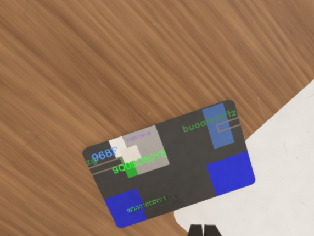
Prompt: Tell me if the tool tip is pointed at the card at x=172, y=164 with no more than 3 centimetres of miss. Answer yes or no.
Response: yes

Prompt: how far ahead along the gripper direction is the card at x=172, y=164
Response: 1.7 inches

